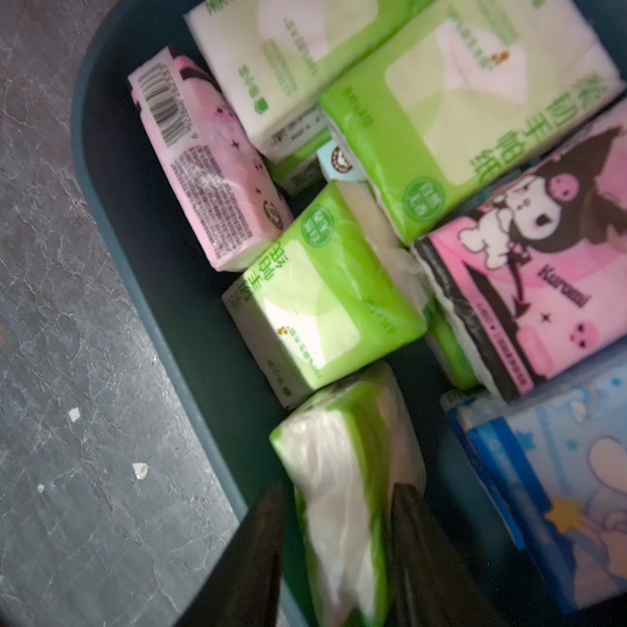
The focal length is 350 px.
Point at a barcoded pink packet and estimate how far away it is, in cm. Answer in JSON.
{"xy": [236, 210], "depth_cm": 11.8}
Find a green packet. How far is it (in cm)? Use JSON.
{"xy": [490, 74], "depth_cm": 10.2}
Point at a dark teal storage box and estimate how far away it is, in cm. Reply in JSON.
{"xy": [159, 253], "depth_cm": 12.7}
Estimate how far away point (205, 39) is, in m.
0.121
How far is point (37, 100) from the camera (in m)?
0.205
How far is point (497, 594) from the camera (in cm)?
13.3
